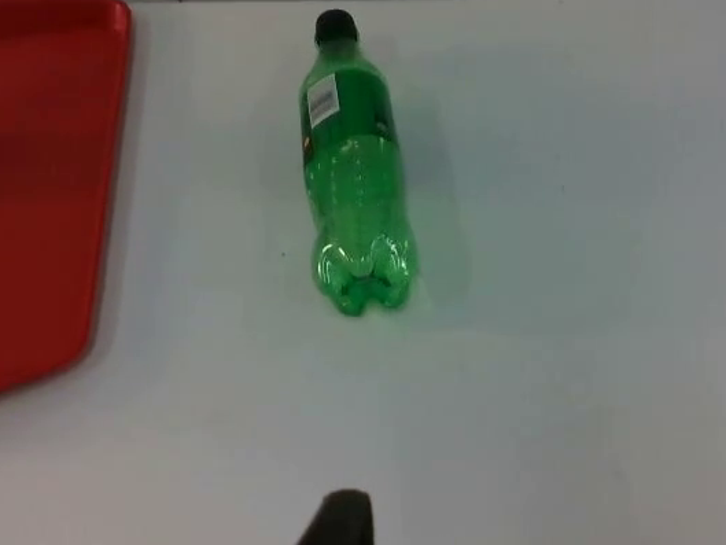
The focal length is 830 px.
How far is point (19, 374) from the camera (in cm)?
49.2
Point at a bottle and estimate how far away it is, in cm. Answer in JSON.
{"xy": [363, 250], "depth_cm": 47.3}
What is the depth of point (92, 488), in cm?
46.0
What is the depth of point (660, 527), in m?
0.42
